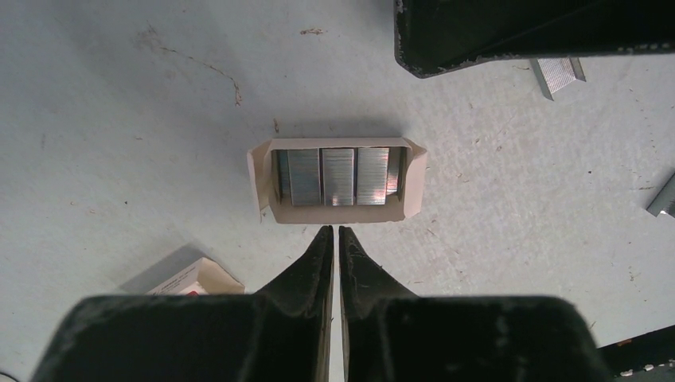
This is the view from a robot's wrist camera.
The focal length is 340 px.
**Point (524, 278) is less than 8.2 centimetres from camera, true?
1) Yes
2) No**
2

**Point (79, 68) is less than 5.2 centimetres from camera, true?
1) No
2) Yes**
1

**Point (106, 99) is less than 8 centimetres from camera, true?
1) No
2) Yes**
1

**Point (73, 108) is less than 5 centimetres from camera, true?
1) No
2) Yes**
1

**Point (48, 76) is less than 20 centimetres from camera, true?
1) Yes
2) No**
1

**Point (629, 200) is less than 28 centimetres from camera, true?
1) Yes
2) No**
1

